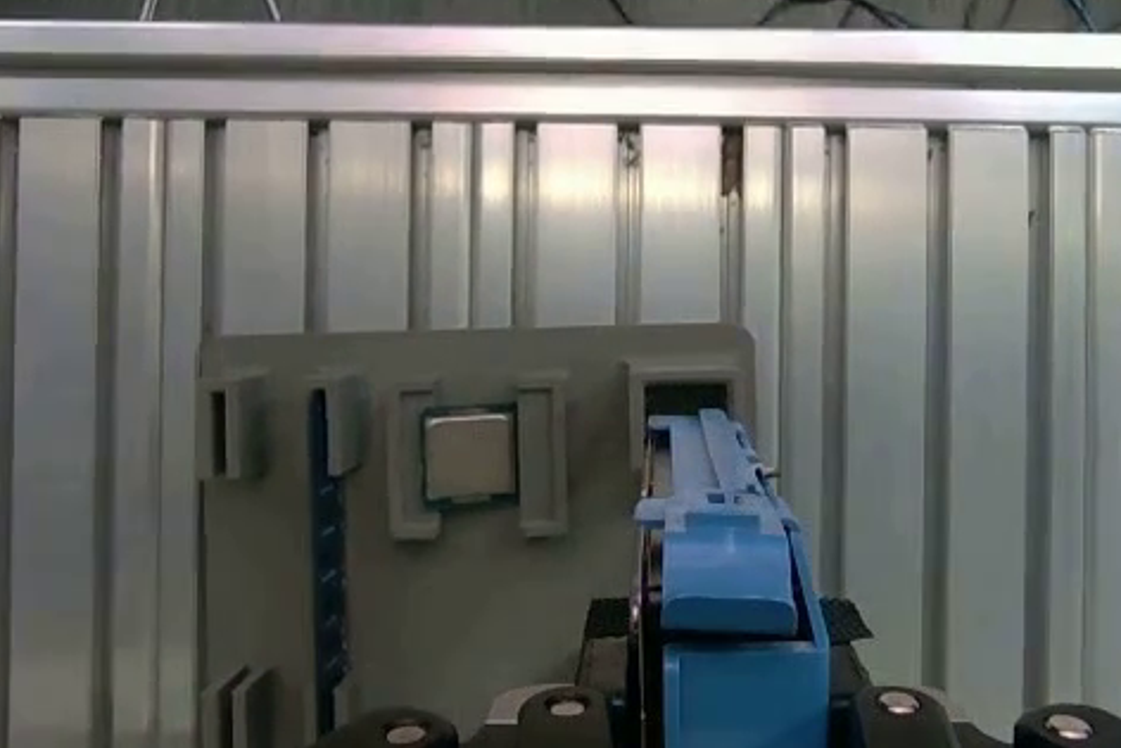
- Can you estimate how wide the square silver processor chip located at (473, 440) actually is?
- 1.2 in
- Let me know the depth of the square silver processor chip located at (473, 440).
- 13.5 in
